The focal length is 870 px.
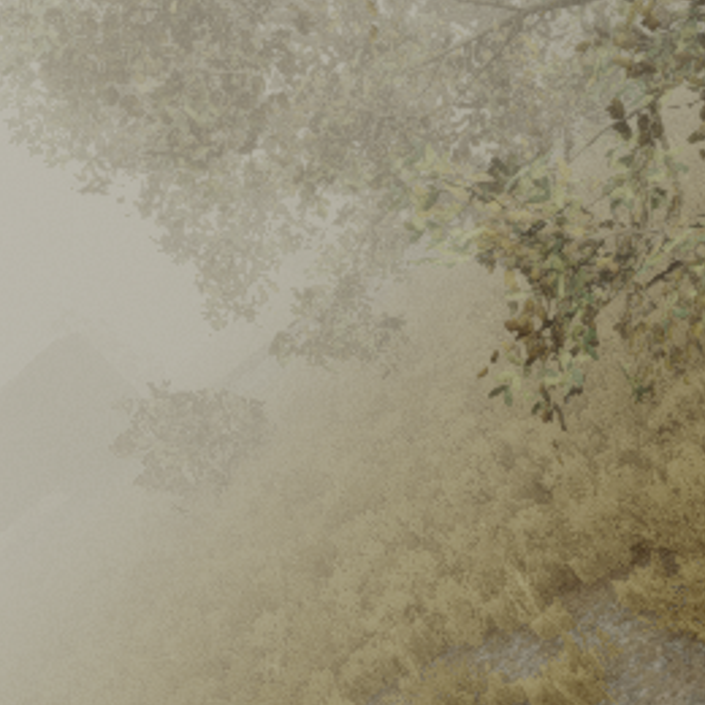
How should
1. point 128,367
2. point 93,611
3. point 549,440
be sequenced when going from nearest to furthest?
1. point 549,440
2. point 93,611
3. point 128,367

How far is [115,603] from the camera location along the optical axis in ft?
50.9

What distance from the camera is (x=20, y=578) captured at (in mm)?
30113

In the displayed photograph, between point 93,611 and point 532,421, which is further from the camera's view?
point 93,611

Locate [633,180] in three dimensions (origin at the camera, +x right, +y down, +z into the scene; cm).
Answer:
(219, -129, 680)

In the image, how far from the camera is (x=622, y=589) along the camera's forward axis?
611 centimetres

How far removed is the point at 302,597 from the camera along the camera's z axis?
1053 centimetres

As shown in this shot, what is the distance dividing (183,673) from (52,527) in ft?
84.0

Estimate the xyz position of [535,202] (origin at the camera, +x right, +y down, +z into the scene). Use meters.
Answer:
(1.38, -1.08, 6.59)

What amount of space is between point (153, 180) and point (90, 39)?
3983mm

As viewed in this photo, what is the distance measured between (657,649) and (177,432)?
45.4 feet

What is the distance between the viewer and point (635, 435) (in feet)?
27.1

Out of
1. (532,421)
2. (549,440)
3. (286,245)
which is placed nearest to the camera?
(549,440)

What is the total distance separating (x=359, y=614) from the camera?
9.22 metres

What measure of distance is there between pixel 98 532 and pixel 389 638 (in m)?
19.3

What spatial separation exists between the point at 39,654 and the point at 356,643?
11.6m

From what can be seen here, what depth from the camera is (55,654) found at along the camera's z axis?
16.8 meters

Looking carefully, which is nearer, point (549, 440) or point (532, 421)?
point (549, 440)

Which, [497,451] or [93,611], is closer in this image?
[497,451]

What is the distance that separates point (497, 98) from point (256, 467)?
9073 mm

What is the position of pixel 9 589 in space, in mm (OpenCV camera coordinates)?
(-11812, 8370, 29982)

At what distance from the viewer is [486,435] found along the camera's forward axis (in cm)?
1075
